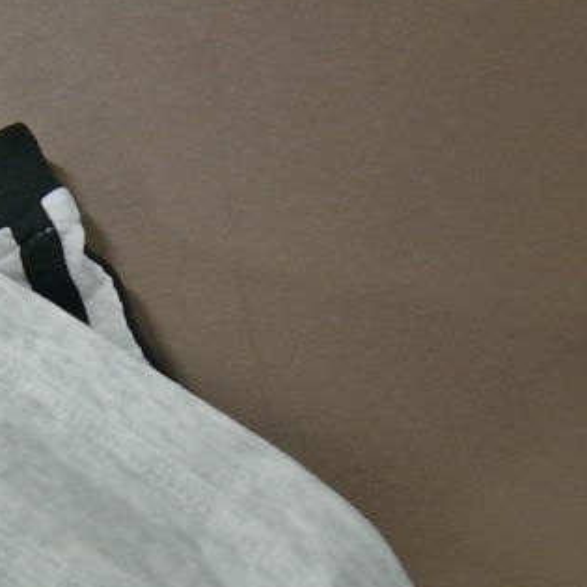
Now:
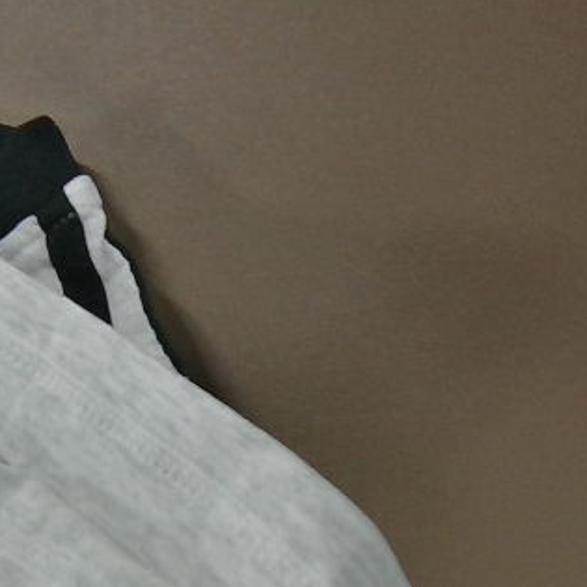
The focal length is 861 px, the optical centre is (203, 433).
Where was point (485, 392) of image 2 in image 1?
out of view
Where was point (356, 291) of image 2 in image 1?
[511, 382]
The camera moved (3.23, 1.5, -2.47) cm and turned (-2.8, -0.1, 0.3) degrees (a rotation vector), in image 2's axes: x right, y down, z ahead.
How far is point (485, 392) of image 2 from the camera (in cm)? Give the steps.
In image 1: out of view, so can't triangulate
Depth ≈ 22.0 cm
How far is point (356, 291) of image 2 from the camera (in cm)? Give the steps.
In image 1: (511, 382)
Lens distortion: small
Corrected for the turn = (511, 382) rotated by (2.8, 0.1, -0.3) degrees = (514, 338)
Parallax in x = 514 - 356 = 158 px
Pixels from centre = 514 - 203 = 311 px
Depth = (focal length × move right - pixels from centre × move ahead) / parallax = (861 × 3.23 - 311 × (-2.47)) / 158 = (2781.03 - (-768.17)) / 158 = 3549.2 / 158 = 22.5 cm
